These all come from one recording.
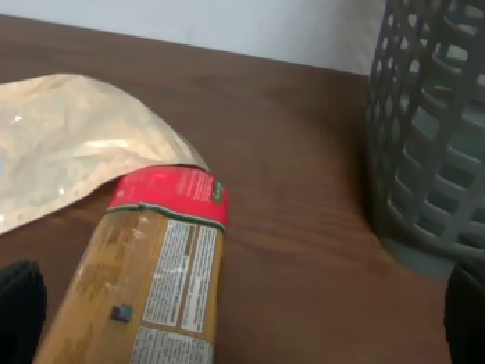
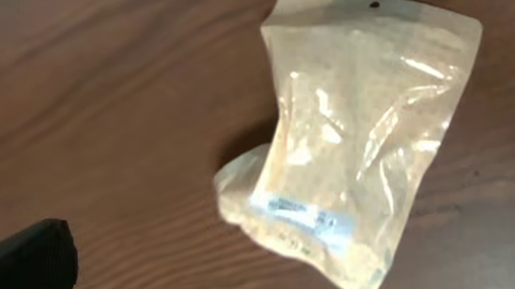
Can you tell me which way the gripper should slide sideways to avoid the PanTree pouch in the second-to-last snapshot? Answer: right
